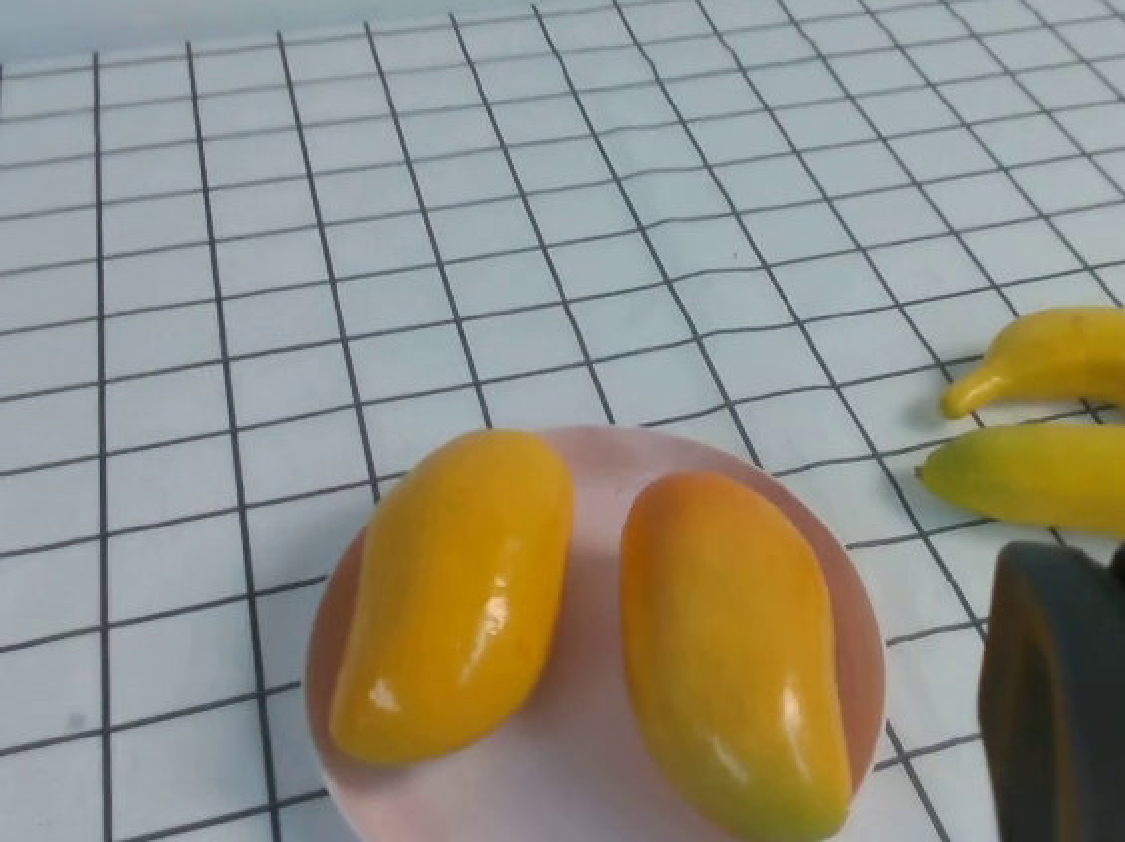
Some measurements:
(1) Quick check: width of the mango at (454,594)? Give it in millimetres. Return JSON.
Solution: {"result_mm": 61}
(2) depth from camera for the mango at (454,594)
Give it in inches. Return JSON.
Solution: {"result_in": 13.9}
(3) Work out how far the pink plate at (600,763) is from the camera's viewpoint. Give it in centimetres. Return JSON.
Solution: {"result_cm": 37.6}
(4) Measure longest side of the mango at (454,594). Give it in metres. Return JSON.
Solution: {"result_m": 0.107}
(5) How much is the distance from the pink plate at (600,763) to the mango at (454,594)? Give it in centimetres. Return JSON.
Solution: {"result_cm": 7.4}
